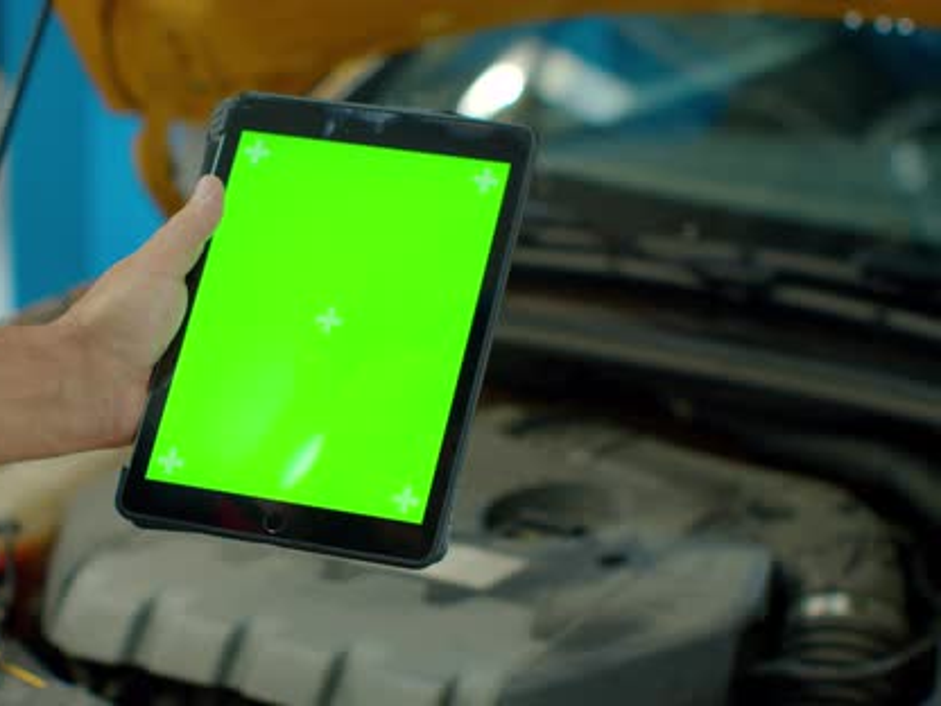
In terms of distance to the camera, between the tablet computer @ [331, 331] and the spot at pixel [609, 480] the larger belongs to the spot at pixel [609, 480].
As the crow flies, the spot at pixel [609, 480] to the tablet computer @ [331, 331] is 0.42 metres.
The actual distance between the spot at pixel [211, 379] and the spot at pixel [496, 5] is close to 0.52 metres.
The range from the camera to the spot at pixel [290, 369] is 1.29 metres.
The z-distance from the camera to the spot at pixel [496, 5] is 1.69 metres.
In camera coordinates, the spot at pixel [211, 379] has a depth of 1.29 metres.
